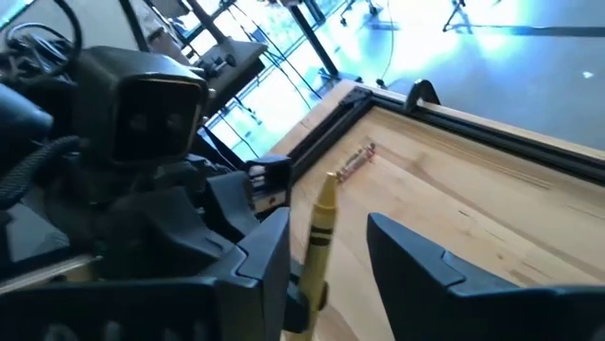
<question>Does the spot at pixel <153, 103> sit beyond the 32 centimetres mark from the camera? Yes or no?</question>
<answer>no</answer>
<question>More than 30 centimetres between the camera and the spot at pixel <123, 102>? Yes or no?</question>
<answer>no</answer>
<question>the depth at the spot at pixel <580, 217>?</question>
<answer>32.9 centimetres</answer>
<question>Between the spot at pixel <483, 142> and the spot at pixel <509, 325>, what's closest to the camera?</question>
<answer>the spot at pixel <509, 325></answer>
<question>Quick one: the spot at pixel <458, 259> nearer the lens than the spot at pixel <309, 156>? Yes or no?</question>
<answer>yes</answer>
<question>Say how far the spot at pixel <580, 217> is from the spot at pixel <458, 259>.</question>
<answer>36.7 centimetres</answer>
